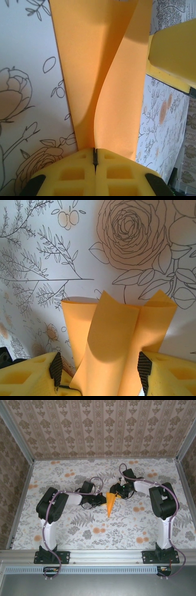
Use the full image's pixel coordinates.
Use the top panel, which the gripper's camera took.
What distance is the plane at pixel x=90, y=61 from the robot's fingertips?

0.05 meters

